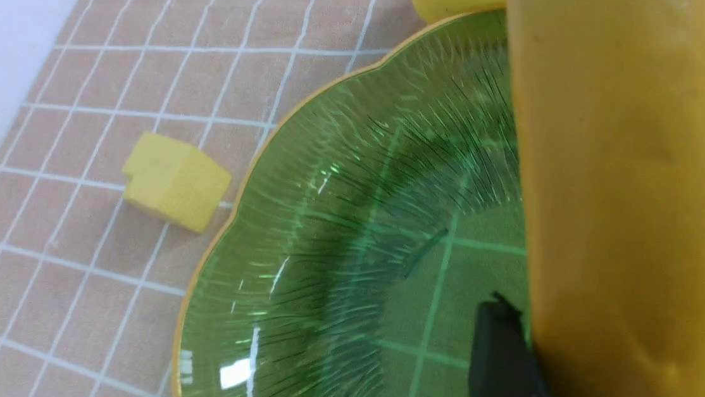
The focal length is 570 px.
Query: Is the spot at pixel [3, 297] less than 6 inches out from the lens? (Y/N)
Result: N
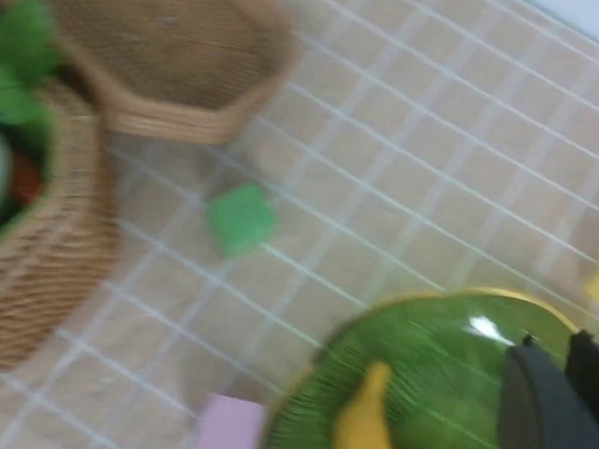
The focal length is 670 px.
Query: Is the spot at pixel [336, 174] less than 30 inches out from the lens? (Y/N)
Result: Y
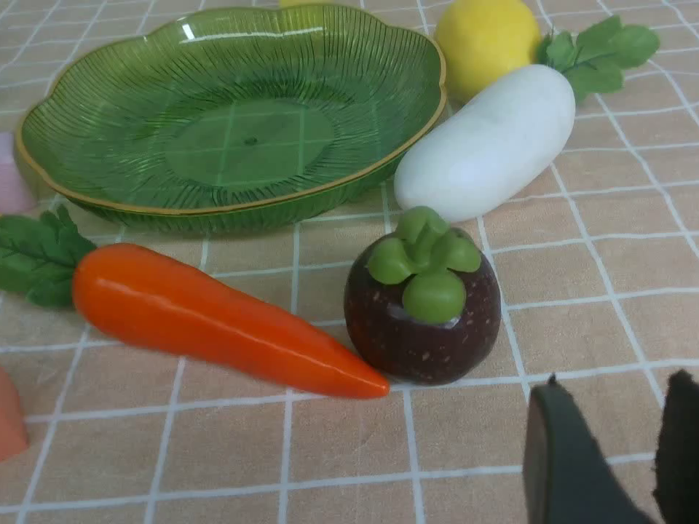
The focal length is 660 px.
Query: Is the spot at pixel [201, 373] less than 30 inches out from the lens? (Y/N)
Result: Y
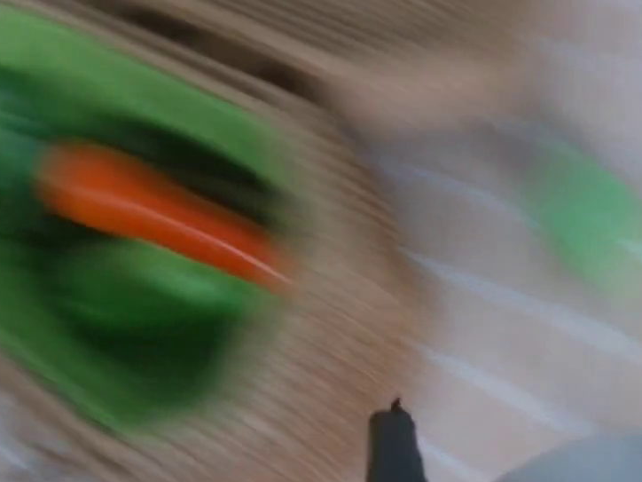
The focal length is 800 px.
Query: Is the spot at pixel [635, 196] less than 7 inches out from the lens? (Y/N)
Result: N
